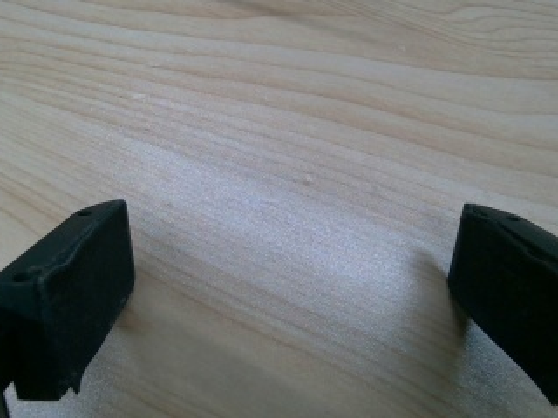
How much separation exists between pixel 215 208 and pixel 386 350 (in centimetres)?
5.9

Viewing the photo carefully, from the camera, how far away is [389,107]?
128 millimetres

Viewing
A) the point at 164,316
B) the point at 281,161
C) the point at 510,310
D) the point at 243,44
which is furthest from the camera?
the point at 243,44

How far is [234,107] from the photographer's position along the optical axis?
0.412ft

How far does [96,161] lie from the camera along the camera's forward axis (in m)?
0.114

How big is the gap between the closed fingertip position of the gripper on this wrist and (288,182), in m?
0.015

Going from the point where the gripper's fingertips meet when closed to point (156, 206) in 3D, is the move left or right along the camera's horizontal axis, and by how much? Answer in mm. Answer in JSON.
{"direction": "left", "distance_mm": 39}

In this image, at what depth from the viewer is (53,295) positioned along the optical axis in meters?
0.058

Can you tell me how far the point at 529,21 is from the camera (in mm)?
151

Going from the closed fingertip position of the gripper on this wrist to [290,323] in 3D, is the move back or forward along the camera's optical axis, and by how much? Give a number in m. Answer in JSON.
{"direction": "back", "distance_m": 0.017}

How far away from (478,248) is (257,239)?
53mm

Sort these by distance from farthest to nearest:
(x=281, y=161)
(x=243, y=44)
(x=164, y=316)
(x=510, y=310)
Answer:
(x=243, y=44), (x=281, y=161), (x=164, y=316), (x=510, y=310)

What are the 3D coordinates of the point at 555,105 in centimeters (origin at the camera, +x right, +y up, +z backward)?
(9.3, 3.5, -13.2)

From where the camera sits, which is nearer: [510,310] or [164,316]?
[510,310]

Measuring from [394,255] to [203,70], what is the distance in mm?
89

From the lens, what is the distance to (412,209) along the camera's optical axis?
11.2cm

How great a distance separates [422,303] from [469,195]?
38mm

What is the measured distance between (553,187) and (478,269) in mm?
57

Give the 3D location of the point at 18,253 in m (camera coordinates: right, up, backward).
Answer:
(-0.071, -0.012, -0.100)

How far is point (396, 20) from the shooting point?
0.148m

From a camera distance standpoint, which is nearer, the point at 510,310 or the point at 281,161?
the point at 510,310

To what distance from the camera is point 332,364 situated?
0.092m

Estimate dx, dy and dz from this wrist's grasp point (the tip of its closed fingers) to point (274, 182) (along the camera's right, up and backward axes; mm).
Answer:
(-4, 15, -1)

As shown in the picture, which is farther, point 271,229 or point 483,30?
point 483,30

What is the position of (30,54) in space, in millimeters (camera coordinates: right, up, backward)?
(-91, 56, -133)

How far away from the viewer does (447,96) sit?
0.132 meters

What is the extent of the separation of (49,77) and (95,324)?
0.328 ft
